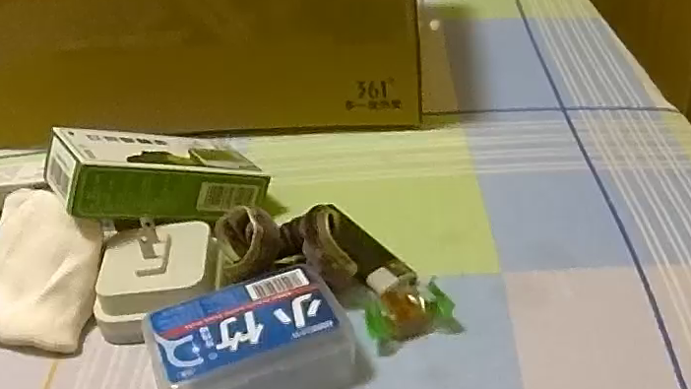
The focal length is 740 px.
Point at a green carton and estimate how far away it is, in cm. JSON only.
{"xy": [160, 182], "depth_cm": 37.6}
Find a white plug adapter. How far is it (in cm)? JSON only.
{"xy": [150, 278], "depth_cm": 35.2}
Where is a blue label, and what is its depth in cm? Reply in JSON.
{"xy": [254, 348], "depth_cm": 30.4}
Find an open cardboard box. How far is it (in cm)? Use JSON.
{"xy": [200, 46], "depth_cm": 46.0}
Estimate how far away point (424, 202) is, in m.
0.43
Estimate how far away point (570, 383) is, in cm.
31.0
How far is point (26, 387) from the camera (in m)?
0.34
